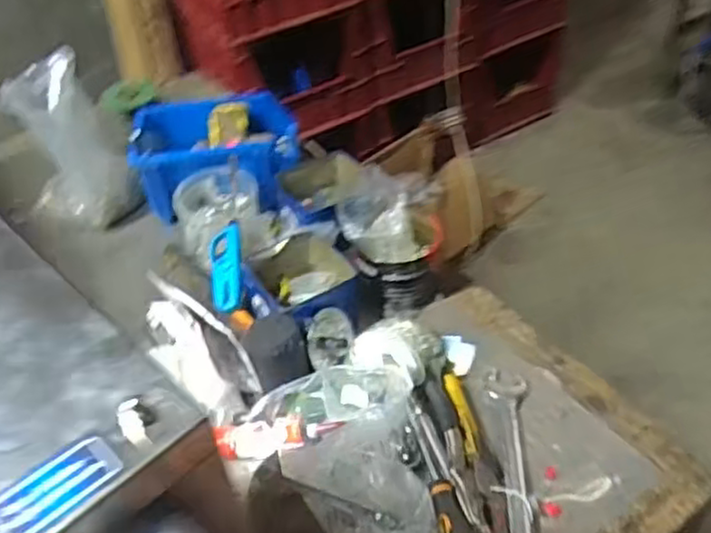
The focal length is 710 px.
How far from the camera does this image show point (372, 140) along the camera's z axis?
226.3 centimetres

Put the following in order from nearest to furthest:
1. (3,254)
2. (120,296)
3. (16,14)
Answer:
(3,254) → (120,296) → (16,14)

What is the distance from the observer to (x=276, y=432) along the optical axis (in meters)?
0.775

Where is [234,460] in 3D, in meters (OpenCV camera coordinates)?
(-0.130, 0.208, 0.761)

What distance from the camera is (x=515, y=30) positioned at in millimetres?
2486

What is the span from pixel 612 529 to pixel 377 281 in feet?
1.296

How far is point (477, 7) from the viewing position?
7.713ft

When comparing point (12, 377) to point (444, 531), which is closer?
point (12, 377)

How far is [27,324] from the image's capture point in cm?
31.4

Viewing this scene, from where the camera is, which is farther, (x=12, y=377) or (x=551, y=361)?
(x=551, y=361)

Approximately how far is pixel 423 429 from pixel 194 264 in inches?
17.58

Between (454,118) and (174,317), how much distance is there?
155.4 cm

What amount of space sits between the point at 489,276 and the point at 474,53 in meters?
0.779

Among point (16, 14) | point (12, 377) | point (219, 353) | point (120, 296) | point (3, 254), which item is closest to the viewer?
point (12, 377)

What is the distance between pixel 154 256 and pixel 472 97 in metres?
1.786

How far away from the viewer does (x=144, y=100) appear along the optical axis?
1.279m

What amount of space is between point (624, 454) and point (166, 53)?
1.780m

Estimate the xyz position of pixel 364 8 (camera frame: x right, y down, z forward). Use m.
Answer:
(0.024, -0.725, 2.010)

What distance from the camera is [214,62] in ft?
6.385

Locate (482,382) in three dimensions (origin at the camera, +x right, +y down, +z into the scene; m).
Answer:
(0.152, 0.139, 0.860)

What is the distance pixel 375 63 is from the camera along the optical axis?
2114 millimetres

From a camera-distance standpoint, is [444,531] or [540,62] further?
[540,62]

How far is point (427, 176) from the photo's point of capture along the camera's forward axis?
246.2 centimetres
